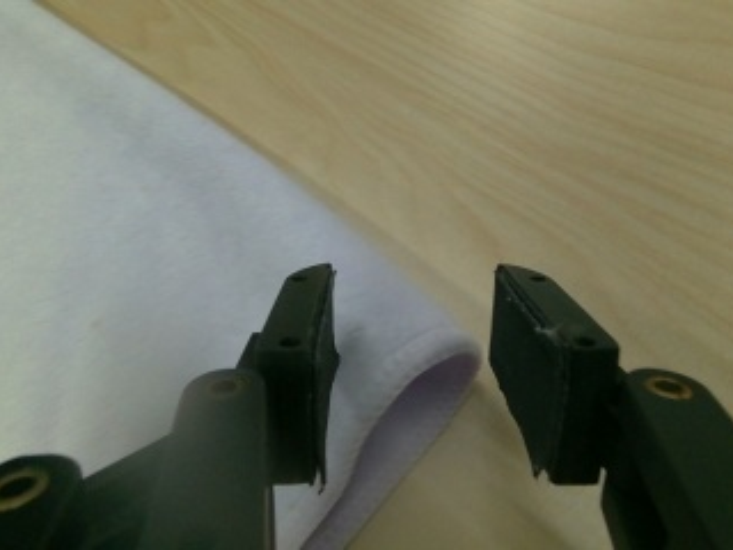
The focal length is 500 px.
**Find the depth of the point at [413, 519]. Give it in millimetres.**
121 millimetres

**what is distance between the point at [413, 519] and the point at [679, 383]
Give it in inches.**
3 inches

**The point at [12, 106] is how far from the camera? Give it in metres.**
0.23 metres

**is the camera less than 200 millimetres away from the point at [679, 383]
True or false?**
true

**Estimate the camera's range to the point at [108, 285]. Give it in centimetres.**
17 centimetres

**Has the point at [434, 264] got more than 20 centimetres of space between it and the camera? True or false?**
false

